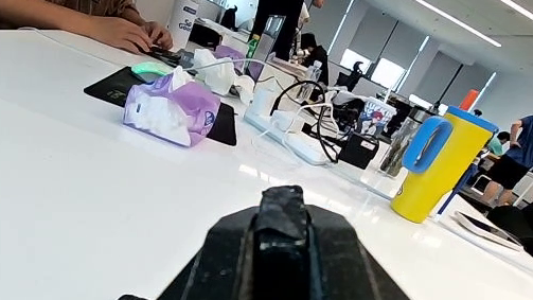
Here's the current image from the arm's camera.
To place the smartphone at x=478, y=227 at the white power strip at x=306, y=147, the robot would have to move it horizontally to the left in the image.
To be horizontally centred in the photo, the yellow tumbler at x=447, y=142 would need to move left.
In this shot, the vertical image direction of the smartphone at x=478, y=227 with respect to the yellow tumbler at x=447, y=142 is down.
Considering only the image's vertical axis, the way the white power strip at x=306, y=147 lies from the smartphone at x=478, y=227 is up.
